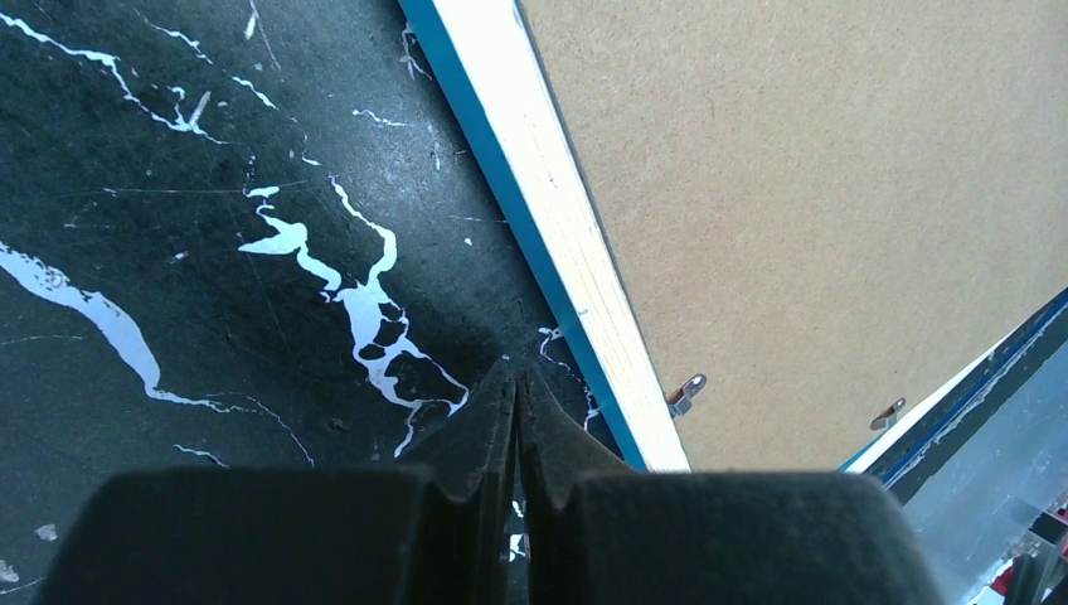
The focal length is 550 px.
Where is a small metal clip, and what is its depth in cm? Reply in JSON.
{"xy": [680, 400], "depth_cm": 18.6}
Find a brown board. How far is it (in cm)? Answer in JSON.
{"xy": [821, 141], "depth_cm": 16.4}
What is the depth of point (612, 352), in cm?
16.1
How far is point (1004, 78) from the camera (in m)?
0.193
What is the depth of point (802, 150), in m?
0.162
